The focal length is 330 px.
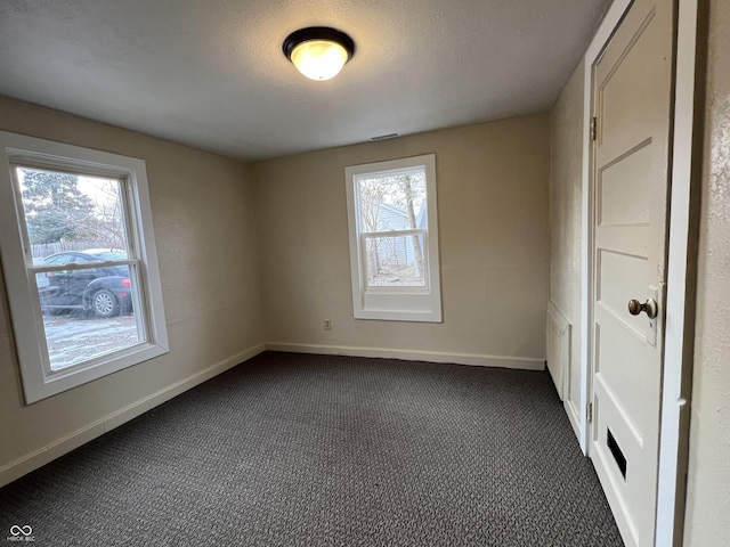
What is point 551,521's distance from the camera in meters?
1.49

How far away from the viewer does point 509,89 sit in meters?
2.32

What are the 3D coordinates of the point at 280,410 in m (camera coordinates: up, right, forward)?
(-1.08, -0.67, 2.64)

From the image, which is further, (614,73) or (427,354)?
(427,354)

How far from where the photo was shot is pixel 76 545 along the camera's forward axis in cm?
152

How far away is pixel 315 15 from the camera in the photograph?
4.78 ft

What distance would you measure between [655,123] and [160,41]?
205cm

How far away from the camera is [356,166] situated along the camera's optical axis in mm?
3475

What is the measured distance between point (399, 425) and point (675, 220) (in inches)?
76.7

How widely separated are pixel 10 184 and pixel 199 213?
138 centimetres

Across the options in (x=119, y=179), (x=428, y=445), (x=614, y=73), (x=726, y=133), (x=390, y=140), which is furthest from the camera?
(x=390, y=140)

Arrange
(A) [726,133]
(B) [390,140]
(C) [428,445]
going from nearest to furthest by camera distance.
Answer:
(A) [726,133] → (C) [428,445] → (B) [390,140]

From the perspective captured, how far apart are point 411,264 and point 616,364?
7.13 feet

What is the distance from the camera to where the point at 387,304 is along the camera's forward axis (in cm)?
356

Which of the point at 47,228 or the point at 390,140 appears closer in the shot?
the point at 47,228

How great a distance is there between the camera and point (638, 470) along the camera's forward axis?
4.05ft

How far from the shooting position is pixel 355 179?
3529 millimetres

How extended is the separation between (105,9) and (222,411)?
254cm

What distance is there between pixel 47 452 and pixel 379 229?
3062mm

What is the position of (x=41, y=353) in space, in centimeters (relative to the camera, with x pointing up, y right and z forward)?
(-52, -207, 214)

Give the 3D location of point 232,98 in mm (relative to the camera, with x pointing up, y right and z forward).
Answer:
(1162, -882, 2221)

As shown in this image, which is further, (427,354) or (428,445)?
(427,354)

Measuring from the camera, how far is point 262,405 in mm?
2742
